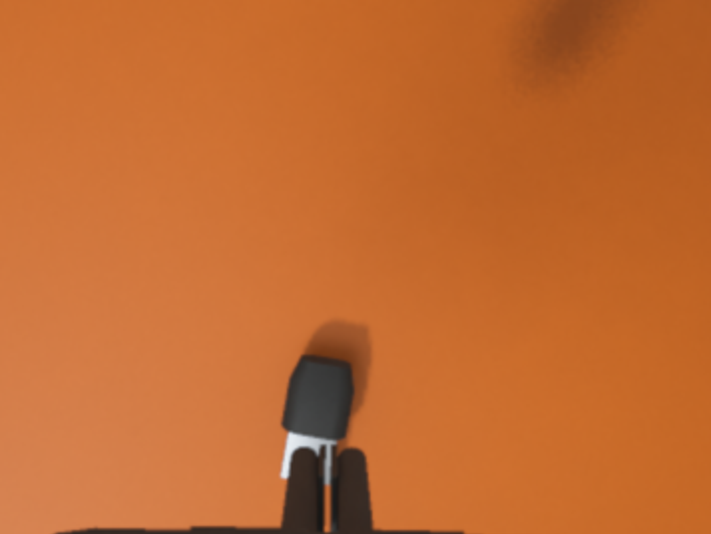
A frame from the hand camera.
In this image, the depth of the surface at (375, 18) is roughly 22 cm.
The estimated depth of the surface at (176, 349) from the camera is 23 cm.
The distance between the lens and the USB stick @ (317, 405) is 23 cm.
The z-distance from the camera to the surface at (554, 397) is 24 cm.
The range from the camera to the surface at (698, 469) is 25 cm.
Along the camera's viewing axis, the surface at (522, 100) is 23 cm out.
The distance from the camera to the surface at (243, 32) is 22 cm.
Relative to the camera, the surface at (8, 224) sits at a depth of 23 cm.
